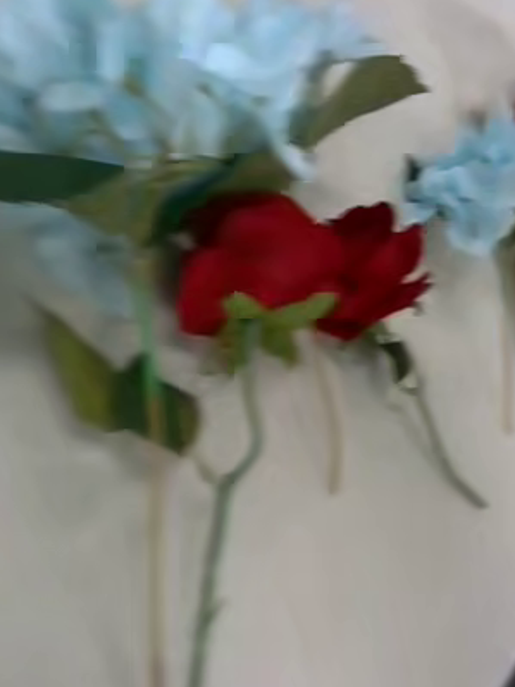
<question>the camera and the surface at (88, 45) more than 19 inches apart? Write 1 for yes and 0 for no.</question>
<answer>0</answer>
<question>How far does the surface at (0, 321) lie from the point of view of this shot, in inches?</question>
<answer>10.9 inches</answer>
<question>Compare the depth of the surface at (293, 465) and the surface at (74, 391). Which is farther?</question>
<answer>The surface at (293, 465)</answer>
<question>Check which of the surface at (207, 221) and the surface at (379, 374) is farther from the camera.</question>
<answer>The surface at (379, 374)</answer>
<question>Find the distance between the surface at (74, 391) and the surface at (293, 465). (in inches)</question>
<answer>6.6 inches</answer>
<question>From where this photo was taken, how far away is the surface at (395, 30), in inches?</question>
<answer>25.6 inches</answer>
